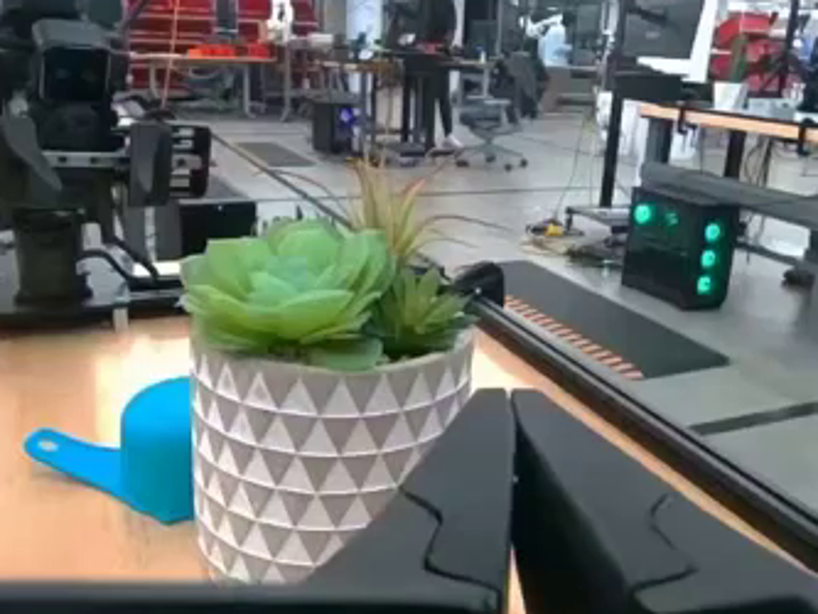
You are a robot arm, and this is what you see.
the white pot at pixel <313, 438> offset from gripper (L/R): left by 56 millimetres
lateral correction for the potted succulent at pixel <330, 340>: left
TCP vertical move in camera frame for the white pot at pixel <313, 438>: down
